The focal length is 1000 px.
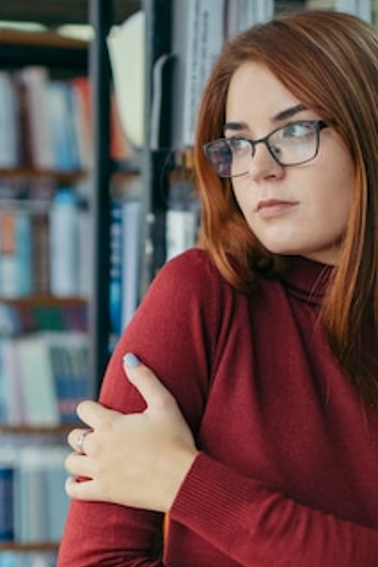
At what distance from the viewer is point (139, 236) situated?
70.5 inches

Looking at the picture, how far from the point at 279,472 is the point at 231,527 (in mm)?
101

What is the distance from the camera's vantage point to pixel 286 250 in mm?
1175

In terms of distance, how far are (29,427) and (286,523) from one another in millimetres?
2159

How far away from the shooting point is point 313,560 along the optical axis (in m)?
0.99

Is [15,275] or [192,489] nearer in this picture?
[192,489]

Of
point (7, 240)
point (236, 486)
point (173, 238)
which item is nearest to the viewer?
point (236, 486)

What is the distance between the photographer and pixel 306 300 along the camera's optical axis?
1215mm

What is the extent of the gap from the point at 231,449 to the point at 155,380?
12cm

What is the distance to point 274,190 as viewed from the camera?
3.82 ft

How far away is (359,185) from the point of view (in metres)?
1.16

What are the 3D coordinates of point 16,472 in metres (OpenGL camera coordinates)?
(-0.50, -0.55, -2.95)

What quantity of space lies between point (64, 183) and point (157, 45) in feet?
6.96

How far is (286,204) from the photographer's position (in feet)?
3.82

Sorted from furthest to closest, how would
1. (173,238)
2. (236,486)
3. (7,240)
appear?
(7,240) → (173,238) → (236,486)

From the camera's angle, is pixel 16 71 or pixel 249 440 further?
pixel 16 71

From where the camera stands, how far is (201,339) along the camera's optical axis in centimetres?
112

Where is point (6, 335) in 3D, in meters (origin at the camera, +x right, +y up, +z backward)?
(-0.61, -0.17, -3.34)

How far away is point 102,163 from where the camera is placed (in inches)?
75.2

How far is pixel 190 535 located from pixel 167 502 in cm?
7

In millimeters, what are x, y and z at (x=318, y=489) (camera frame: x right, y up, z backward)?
(141, -225, -1087)

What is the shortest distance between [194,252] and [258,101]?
0.19 metres

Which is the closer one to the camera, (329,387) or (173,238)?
(329,387)
